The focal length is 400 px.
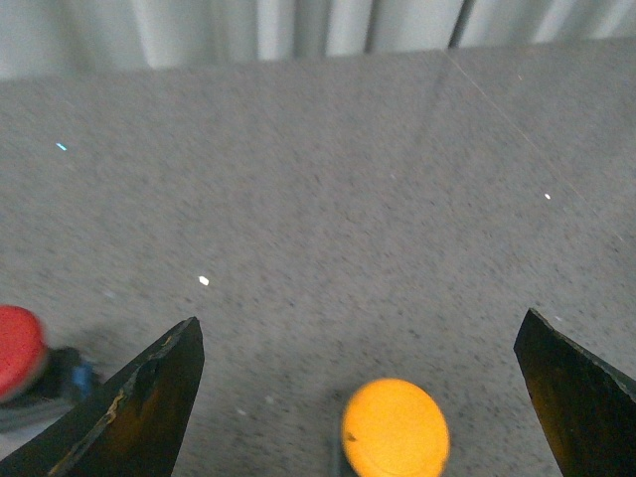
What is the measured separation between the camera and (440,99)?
41.2 centimetres

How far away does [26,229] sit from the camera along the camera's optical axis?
0.830 feet

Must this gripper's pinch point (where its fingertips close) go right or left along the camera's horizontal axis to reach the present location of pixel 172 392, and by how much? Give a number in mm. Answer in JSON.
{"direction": "left", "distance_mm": 39}

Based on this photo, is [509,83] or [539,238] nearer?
[539,238]

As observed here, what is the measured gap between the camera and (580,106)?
1.435 ft

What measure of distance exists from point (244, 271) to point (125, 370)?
0.576ft

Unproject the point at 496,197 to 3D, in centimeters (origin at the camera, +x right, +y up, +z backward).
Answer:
(14.7, 3.9, -32.5)

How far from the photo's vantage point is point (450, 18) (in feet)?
1.511

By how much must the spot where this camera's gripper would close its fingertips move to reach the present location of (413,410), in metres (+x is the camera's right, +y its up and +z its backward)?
(0.023, -0.034, -0.030)

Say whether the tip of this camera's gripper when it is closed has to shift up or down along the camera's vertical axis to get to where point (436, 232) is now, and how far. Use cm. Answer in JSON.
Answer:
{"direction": "up", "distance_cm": 3.0}

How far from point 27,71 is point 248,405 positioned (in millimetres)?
371

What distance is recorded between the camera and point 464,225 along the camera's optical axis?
0.300 m

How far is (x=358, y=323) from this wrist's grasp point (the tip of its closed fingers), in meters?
0.140

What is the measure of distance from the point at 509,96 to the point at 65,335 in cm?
46.2

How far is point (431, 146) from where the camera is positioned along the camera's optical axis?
359mm

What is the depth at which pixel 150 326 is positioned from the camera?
221mm

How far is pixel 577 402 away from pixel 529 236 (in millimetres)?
251

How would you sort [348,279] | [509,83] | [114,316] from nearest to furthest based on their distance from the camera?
[114,316] → [348,279] → [509,83]

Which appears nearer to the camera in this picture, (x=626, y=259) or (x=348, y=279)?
(x=348, y=279)

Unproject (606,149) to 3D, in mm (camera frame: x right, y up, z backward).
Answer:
(286, 94, -388)

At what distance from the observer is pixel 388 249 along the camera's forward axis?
27.7 cm

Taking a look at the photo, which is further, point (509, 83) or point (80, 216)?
point (509, 83)

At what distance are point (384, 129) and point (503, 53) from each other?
262 millimetres

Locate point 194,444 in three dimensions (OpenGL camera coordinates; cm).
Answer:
(-5.9, -9.6, -18.9)

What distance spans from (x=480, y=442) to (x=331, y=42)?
1.397ft

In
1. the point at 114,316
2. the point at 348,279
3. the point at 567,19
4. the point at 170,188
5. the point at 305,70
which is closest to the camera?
the point at 114,316

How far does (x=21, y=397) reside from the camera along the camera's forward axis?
15.2 cm
